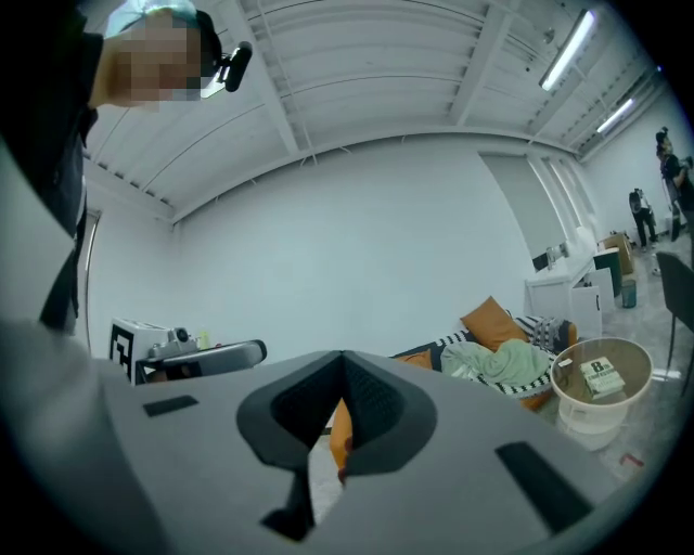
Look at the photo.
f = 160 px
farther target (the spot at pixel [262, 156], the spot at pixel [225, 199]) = spot at pixel [225, 199]
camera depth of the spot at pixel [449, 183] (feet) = 4.7
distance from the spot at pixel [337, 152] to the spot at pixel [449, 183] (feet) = 4.1
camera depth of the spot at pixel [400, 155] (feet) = 5.0
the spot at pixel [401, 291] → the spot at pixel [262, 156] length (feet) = 6.3
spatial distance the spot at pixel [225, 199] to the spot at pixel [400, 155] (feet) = 6.9
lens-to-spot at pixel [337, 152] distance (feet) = 5.3
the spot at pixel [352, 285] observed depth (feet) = 4.4
